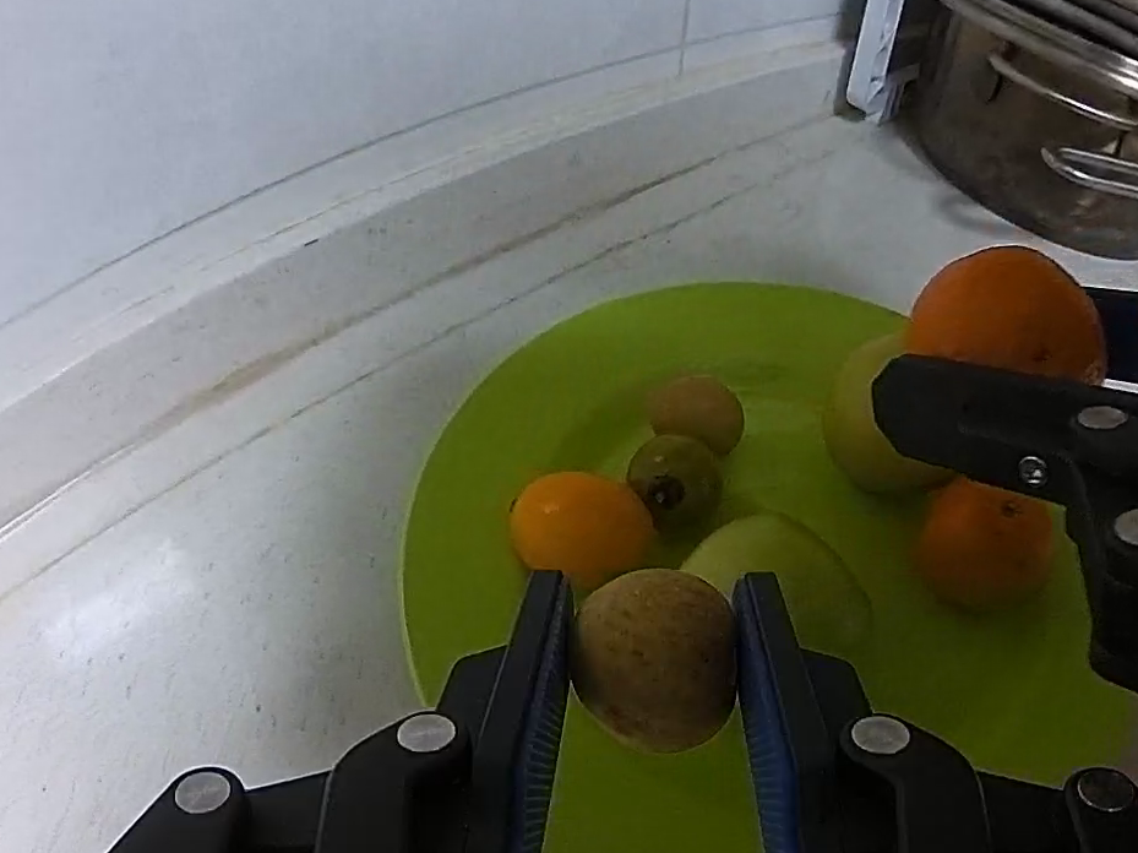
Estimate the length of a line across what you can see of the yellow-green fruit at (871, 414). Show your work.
Physical size ≈ 4.5 cm
Opposite edges: (851, 352), (898, 492)
Size in pixels = √((898 − 851)² + (492 − 352)²) = 148 px
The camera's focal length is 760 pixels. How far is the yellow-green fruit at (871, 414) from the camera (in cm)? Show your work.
Depth = focal length × physical size / size in pixels = 760 × 4.5 / 148 = 23.1 cm
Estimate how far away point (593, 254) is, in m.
0.322
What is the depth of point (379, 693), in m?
0.185
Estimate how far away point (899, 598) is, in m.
0.211
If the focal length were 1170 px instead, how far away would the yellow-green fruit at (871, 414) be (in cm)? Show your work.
Depth = focal length × physical size / size in pixels = 1170 × 4.5 / 148 = 35.6 cm
